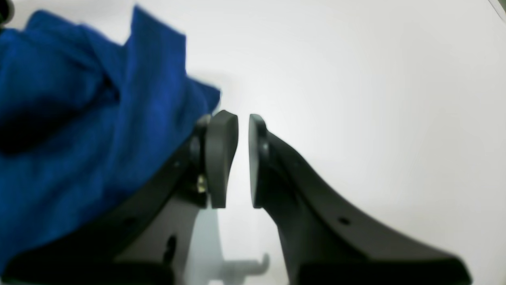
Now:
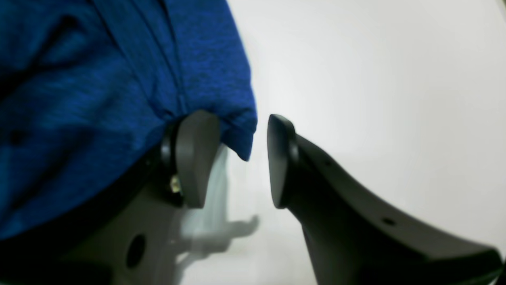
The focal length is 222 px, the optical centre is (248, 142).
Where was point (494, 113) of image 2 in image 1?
[484, 109]
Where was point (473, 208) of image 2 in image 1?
[488, 206]
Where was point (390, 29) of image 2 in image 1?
[351, 50]
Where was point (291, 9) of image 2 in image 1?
[263, 46]
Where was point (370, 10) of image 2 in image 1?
[330, 38]
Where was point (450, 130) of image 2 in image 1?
[435, 128]
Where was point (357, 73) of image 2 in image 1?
[326, 86]
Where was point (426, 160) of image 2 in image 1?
[415, 157]
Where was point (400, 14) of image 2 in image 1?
[358, 38]
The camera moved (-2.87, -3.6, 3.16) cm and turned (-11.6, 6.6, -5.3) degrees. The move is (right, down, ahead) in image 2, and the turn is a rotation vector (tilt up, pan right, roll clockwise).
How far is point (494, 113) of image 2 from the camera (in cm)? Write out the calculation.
In image 1: (484, 109)
Lens distortion: too large to triangulate
Depth by eye ≈ 25.5 cm
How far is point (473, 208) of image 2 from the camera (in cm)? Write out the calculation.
In image 1: (488, 206)
Lens distortion: too large to triangulate
Depth by eye ≈ 25.7 cm
